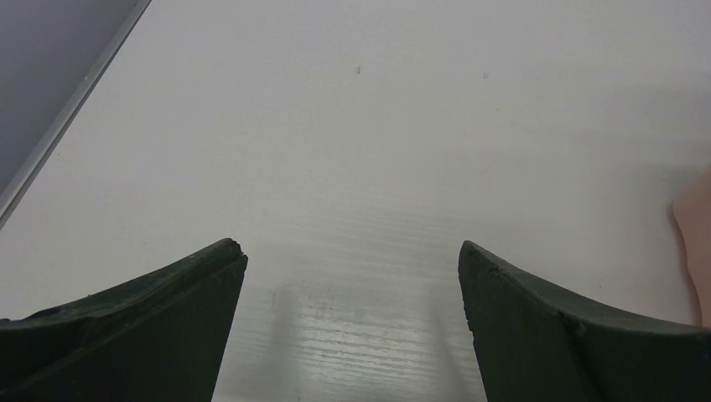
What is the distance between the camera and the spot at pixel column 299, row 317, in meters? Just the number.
0.188
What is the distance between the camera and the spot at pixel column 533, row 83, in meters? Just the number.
0.263
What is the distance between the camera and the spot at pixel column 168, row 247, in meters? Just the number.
0.210
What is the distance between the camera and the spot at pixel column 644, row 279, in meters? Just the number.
0.191
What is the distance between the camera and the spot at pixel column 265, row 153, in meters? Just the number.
0.241
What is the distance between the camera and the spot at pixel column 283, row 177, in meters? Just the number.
0.231
